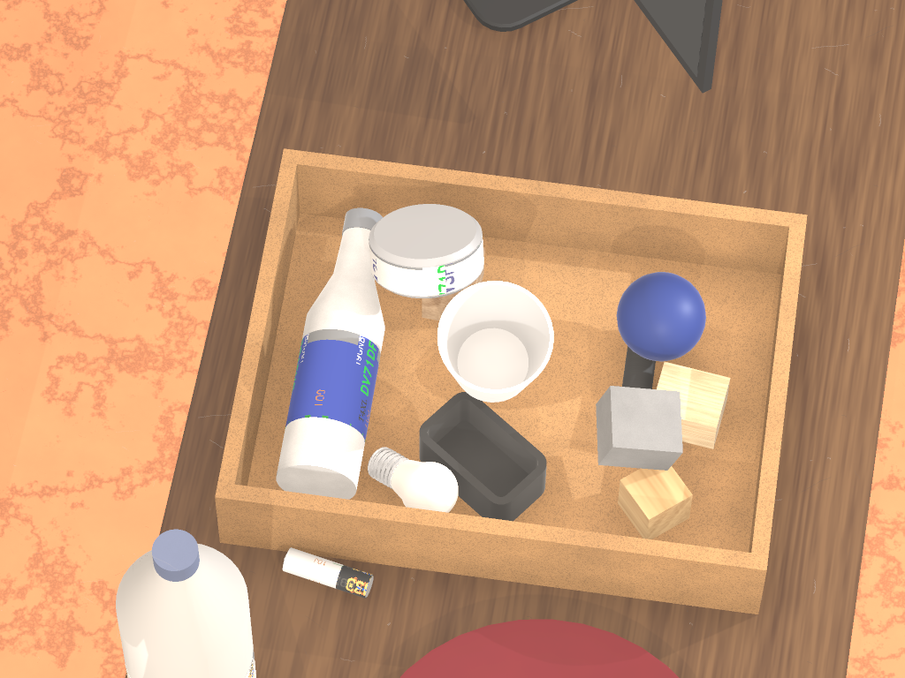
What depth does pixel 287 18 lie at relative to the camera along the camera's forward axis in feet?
9.627

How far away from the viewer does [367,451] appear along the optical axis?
8.994 feet

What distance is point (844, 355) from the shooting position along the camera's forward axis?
278.8cm

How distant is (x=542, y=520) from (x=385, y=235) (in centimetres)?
24.3

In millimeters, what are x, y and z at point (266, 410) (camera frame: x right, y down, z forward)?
(-140, 54, 2758)

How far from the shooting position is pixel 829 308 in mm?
2808

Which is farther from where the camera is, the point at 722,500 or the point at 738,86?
the point at 738,86

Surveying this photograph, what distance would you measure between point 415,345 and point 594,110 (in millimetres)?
256

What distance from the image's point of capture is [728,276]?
9.243 ft

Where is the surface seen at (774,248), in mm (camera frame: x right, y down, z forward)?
(245, -69, 2786)

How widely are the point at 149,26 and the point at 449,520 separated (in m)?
1.412

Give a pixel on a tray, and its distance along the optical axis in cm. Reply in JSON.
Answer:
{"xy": [483, 457], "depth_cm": 273.6}

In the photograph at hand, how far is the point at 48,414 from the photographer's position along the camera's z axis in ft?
12.127

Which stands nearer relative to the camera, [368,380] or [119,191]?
[368,380]

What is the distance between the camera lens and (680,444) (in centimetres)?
266.2

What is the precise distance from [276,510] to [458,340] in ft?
0.630

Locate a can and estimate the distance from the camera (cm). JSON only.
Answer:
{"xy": [426, 251], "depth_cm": 271.1}

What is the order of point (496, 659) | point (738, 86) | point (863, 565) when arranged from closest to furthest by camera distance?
point (496, 659), point (738, 86), point (863, 565)

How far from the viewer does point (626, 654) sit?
8.670 ft
